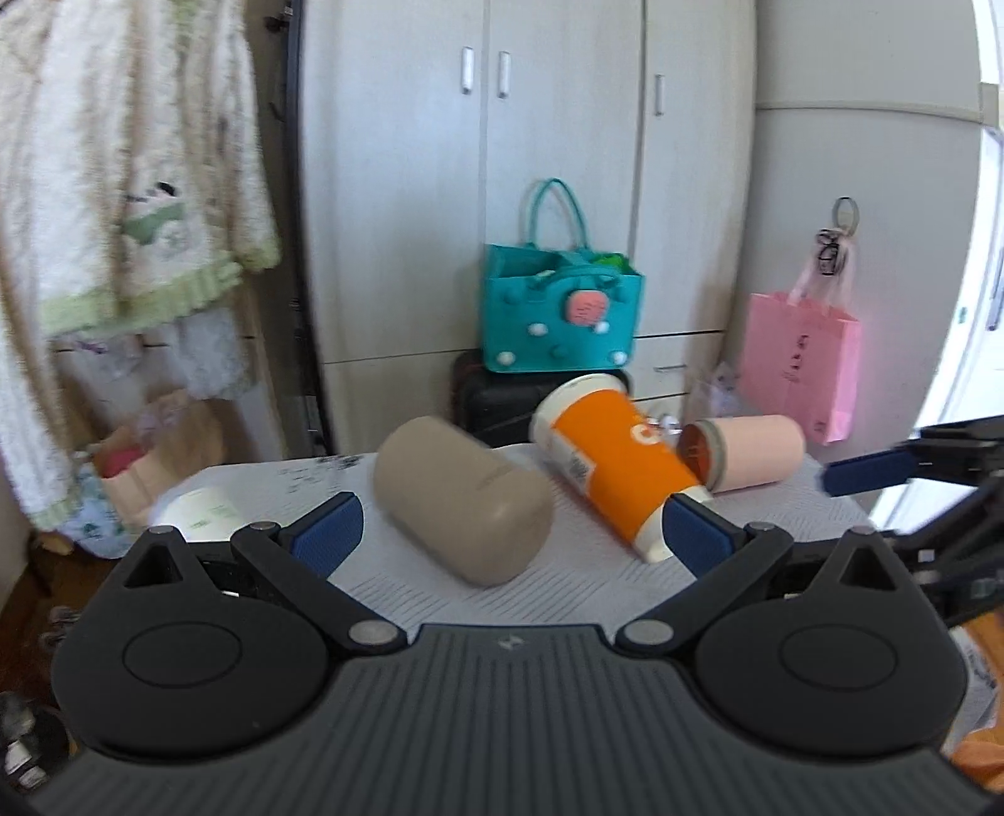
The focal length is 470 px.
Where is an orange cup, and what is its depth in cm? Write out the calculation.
Position in the image: (619, 460)
Edges: (586, 496), (658, 432)
Size in pixels = sqrt((658 - 586)^2 + (496 - 432)^2) = 96 px
Actual size ≈ 6.8 cm
Depth = focal length * actual size / size in pixels = 470 * 6.8 / 96 = 33.3 cm
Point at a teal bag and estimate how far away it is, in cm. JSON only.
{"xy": [552, 310], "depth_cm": 81.5}
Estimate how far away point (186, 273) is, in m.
0.519
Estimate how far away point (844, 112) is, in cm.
66.9
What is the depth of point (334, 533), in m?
0.117
